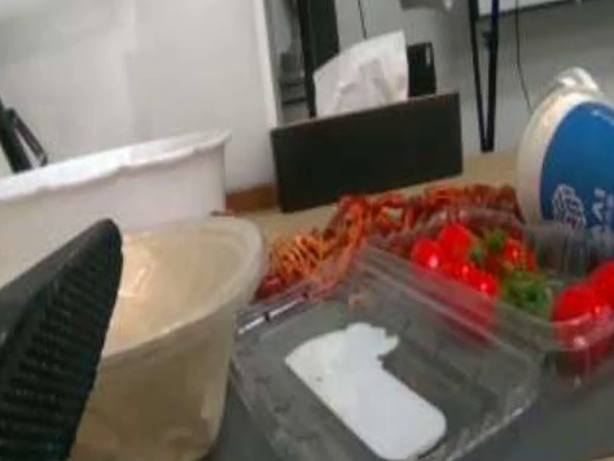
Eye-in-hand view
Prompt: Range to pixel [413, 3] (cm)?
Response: The camera is 141.4 centimetres from pixel [413, 3].

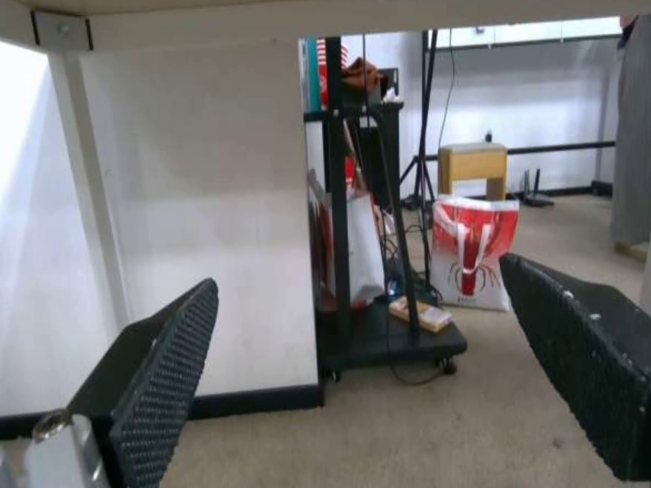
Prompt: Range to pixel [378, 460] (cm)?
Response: The camera is 76.4 centimetres from pixel [378, 460].

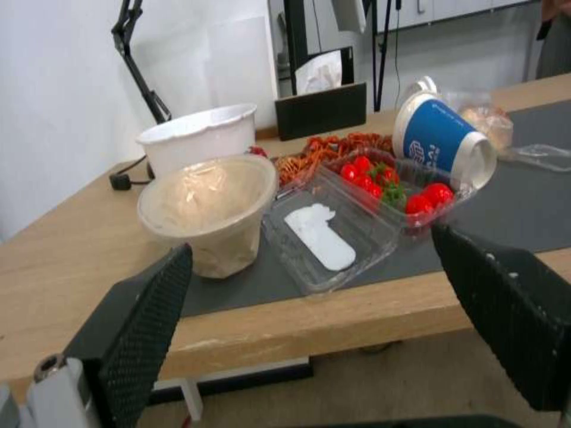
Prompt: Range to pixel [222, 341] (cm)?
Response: The camera is 23.5 centimetres from pixel [222, 341].

